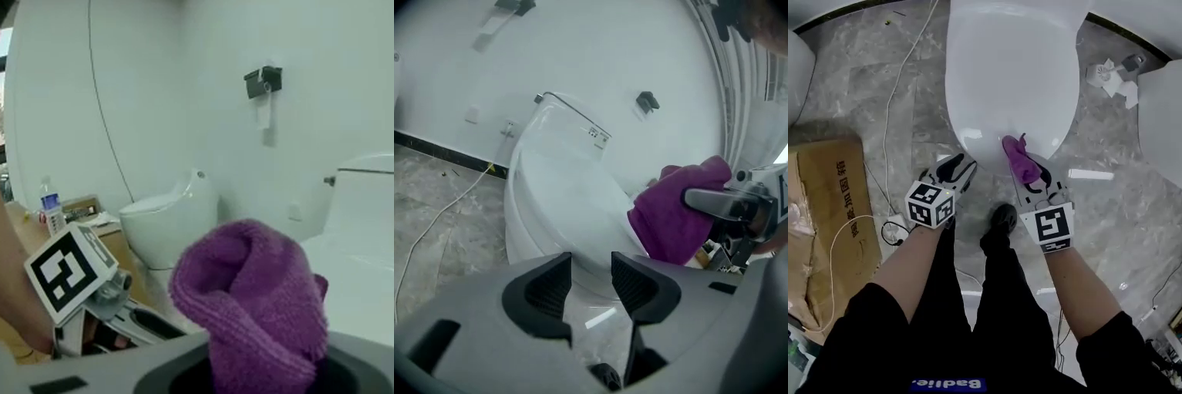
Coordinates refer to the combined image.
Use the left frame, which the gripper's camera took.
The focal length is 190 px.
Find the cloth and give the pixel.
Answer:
[251,315]

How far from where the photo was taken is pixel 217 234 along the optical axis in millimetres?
77

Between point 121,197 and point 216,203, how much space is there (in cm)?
87.9

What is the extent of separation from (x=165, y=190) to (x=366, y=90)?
160.2cm

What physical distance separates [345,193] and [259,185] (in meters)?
0.725

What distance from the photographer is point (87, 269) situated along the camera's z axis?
16.5cm

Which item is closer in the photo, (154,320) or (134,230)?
(154,320)

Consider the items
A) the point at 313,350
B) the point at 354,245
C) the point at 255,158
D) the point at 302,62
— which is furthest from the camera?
the point at 255,158

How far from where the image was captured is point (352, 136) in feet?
1.963

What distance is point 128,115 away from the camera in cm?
165.2

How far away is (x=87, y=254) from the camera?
0.170 metres

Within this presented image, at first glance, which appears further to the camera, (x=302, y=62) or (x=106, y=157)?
(x=106, y=157)

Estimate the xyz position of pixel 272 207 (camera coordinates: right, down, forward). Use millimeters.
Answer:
(430, 52, 1067)

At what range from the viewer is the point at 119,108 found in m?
1.623

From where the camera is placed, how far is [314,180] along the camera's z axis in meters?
0.793

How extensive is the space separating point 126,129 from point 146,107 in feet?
0.806

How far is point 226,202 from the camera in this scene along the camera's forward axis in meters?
1.483

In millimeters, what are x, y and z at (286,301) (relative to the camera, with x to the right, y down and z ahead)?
(28, 35, 54)
